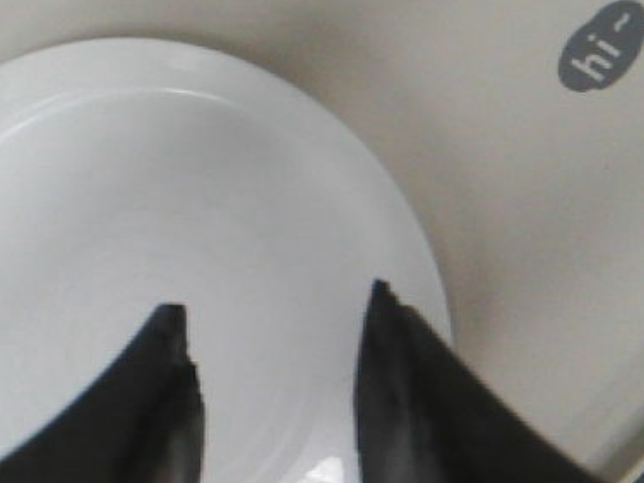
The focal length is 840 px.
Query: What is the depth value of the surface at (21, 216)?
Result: Roughly 25.6 centimeters from the viewpoint.
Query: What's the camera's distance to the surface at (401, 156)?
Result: Maybe 24.9 centimeters.
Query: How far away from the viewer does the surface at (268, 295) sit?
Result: I'd say 25.0 centimeters.
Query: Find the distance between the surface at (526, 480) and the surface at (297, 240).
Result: It's about 17.4 centimeters.
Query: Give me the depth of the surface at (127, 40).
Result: Its depth is about 23.5 centimeters.
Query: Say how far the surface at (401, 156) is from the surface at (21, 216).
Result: 11.8 centimeters
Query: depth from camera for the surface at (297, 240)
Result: That's 24.9 centimeters.
